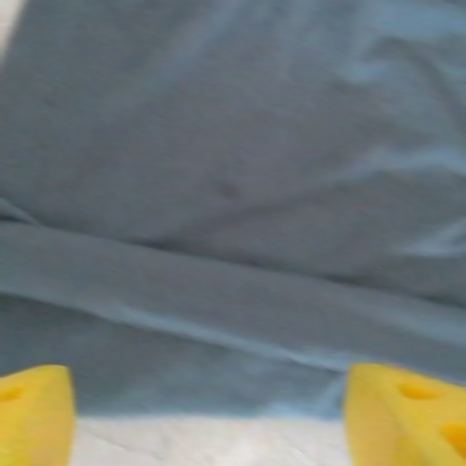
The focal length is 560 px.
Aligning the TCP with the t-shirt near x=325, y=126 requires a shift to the right.
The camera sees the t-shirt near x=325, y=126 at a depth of 12.1 inches.
